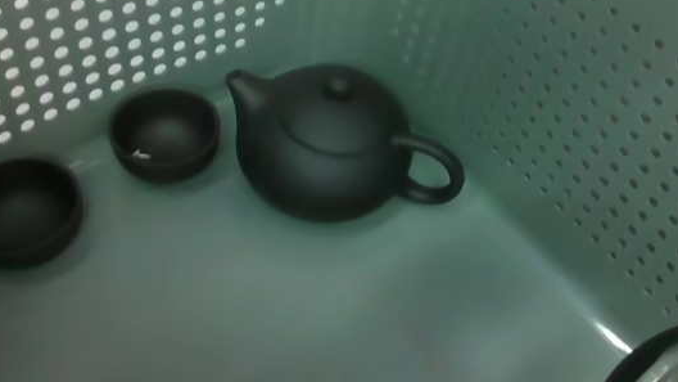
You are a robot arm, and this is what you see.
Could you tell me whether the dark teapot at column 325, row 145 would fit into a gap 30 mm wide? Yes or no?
No.
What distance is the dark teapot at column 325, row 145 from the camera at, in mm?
329
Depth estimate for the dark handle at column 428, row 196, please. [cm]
36.6
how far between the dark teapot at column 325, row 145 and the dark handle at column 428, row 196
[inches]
2.5
